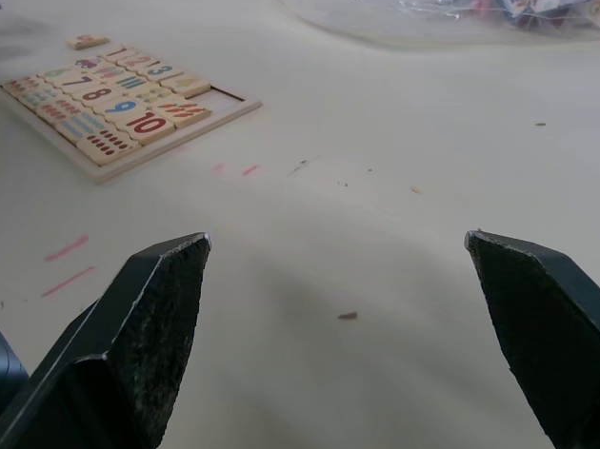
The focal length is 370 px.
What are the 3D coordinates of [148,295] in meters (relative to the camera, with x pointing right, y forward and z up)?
(-0.027, 0.067, -0.013)

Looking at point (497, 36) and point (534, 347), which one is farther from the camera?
point (497, 36)

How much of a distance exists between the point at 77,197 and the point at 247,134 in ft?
0.348

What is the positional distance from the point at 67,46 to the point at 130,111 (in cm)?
20.5

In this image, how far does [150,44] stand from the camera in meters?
0.382

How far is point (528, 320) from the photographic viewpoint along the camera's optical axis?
2.95 inches

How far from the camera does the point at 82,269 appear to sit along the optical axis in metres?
0.164

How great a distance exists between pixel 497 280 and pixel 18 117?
0.328 meters

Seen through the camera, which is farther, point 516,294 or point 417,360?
point 417,360

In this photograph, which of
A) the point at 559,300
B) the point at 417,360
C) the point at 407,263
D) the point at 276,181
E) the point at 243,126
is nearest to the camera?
the point at 559,300

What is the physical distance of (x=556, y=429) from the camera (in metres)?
0.067

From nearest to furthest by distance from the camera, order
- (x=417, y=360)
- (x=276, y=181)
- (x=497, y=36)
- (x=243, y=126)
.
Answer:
(x=417, y=360) < (x=276, y=181) < (x=243, y=126) < (x=497, y=36)

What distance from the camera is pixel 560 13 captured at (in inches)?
13.90

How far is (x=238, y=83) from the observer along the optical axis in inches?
11.95

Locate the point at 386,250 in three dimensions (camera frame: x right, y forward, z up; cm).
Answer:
(3.8, 16.4, -1.2)

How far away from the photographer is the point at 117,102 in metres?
0.274

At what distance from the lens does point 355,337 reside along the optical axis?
13.4cm

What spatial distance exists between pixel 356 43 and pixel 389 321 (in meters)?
0.306

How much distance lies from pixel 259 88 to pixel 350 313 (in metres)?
0.214

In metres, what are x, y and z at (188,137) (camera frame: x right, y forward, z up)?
(-0.073, 0.241, 0.057)

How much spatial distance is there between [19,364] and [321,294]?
0.111m

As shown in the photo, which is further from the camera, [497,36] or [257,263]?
[497,36]

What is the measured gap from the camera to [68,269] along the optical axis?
16.4cm
